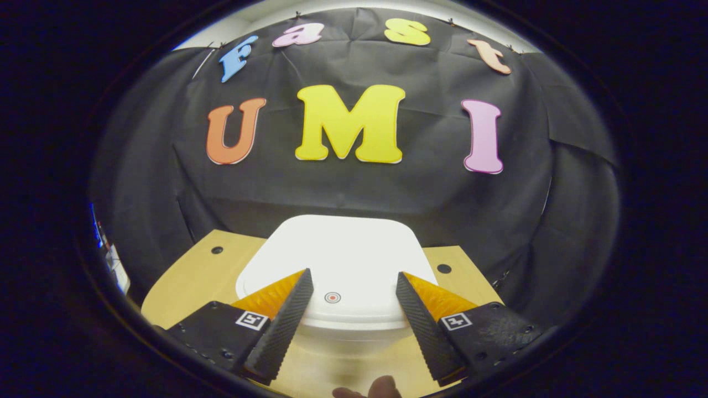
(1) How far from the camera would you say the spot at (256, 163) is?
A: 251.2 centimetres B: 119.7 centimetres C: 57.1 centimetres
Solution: C
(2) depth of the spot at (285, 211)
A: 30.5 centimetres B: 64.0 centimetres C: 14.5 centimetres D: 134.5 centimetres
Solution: B
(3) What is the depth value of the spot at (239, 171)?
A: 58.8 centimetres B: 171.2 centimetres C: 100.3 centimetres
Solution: A
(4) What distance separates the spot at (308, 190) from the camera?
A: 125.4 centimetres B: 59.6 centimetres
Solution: B
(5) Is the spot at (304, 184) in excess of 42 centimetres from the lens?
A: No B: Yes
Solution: B
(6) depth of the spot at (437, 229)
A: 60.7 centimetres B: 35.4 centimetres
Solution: A
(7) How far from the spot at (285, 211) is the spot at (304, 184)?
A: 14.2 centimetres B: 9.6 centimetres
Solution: A
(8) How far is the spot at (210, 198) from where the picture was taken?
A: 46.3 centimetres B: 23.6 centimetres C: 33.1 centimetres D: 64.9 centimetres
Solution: D
